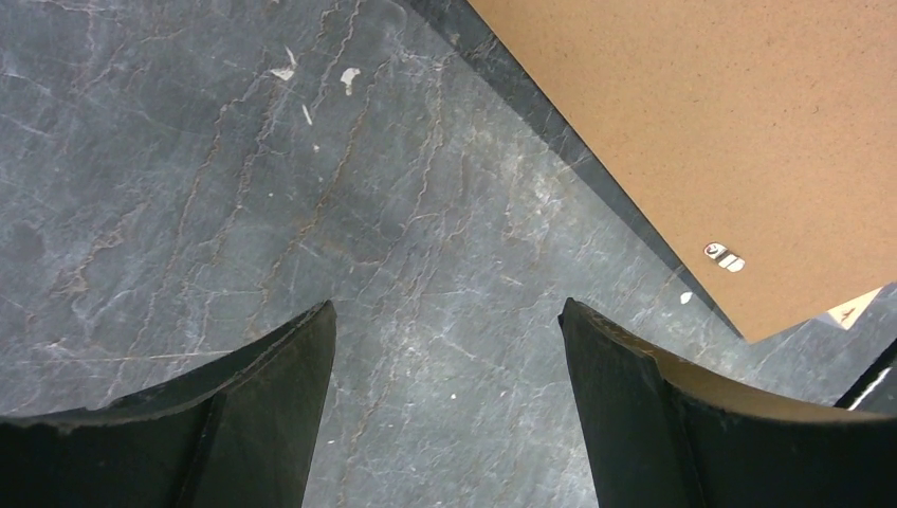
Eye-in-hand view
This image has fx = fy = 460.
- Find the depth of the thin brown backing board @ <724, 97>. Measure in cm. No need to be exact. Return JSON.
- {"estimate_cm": 18}
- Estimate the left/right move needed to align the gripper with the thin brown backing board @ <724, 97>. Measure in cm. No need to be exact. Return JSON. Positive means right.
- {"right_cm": 11}
